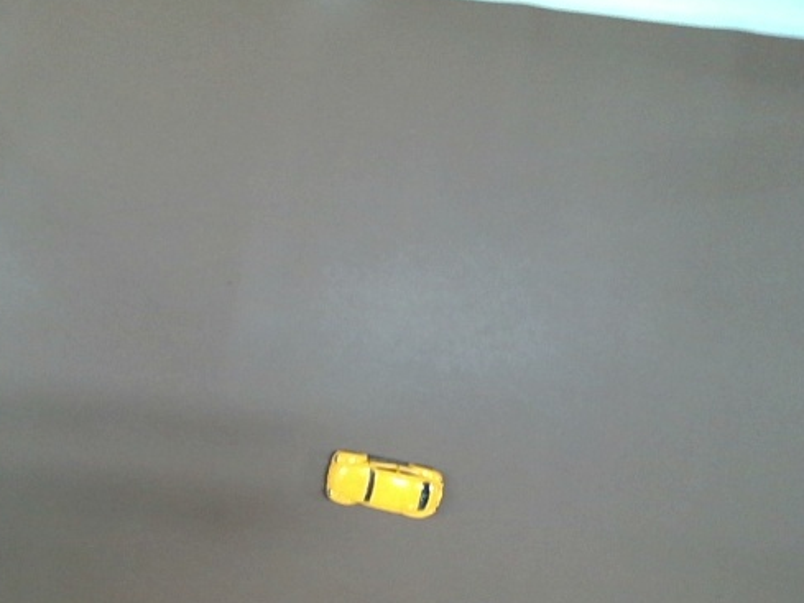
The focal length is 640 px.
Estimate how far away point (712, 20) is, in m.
0.58
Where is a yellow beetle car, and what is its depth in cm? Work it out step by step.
Position in the image: (400, 488)
Endpoints: (327, 474), (441, 496)
Size in pixels = sqrt((441 - 327)**2 + (496 - 474)**2) = 116 px
Physical size ~ 10.6 cm
Depth = focal length * physical size / size in pixels = 640 * 10.6 / 116 = 58.5 cm
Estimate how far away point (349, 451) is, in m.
0.60
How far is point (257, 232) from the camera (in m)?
0.59
